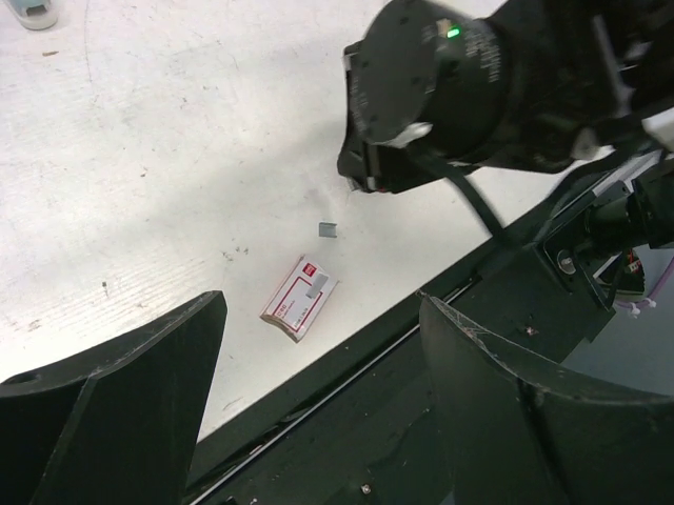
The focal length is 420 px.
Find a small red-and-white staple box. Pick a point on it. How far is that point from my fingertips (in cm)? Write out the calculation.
Where the fingertips would meet: at (320, 304), depth: about 14.9 cm
Small red-and-white staple box: at (300, 298), depth: about 36.0 cm
Forward = object depth - fingertip depth = 36.0 - 14.9 = 21.1 cm
Right of the fingertips: about -2.5 cm
Down from the fingertips: about 1.8 cm
Distance = sqrt(forward^2 + right^2 + down^2) = sqrt(21.1^2 + (-2.5)^2 + 1.8^2) = 21.3 cm
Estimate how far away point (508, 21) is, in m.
0.158
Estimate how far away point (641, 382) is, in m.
0.494
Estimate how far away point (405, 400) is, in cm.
38.2
